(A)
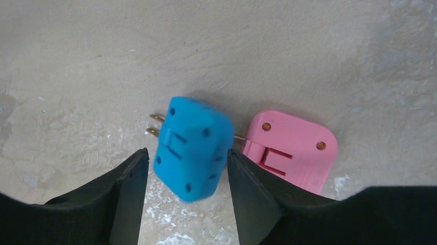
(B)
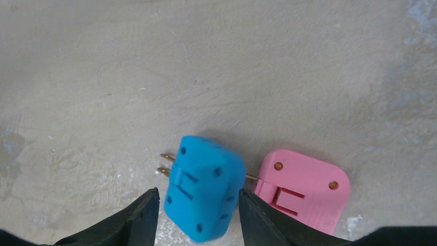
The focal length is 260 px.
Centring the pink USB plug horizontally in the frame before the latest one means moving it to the left.
